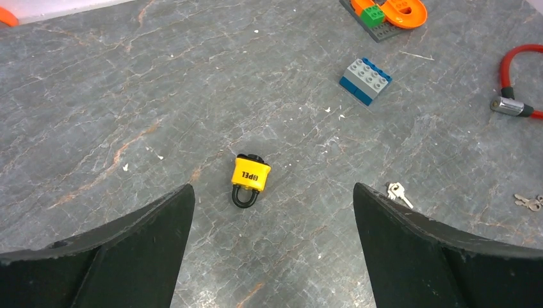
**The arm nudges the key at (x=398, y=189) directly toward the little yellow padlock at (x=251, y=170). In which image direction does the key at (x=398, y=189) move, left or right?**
Left.

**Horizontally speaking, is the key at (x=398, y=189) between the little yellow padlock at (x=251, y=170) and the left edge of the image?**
No.

